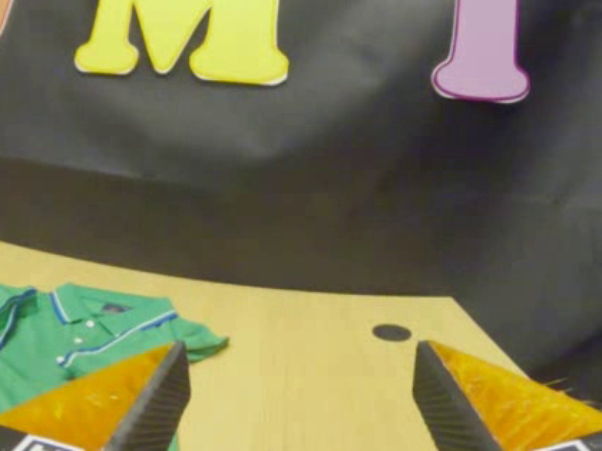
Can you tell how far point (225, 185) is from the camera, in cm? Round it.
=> Somewhere near 66 cm.
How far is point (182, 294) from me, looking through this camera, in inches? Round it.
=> About 27 in.
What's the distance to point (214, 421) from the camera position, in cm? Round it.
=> Its depth is about 39 cm.
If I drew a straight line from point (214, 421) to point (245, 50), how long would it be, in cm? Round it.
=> About 54 cm.
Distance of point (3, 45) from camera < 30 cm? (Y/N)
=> N
